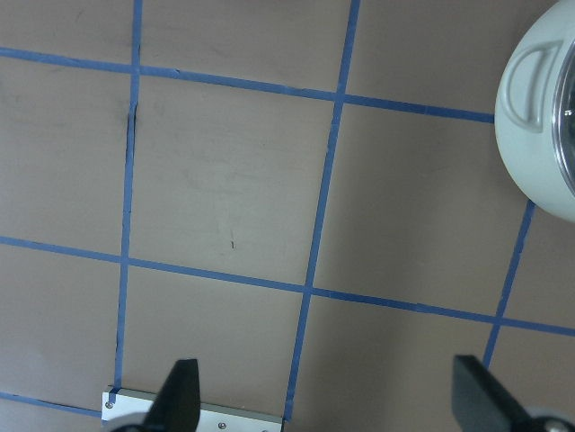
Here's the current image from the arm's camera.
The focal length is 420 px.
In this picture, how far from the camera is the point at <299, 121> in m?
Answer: 0.48 meters
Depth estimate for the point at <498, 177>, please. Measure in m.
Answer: 0.47 meters
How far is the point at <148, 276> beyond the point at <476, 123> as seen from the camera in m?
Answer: 0.07 meters
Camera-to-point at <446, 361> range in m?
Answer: 0.53 meters
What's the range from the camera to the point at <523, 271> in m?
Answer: 0.50 meters
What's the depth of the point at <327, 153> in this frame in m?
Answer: 0.48 meters
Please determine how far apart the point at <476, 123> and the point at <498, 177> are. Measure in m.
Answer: 0.07 meters
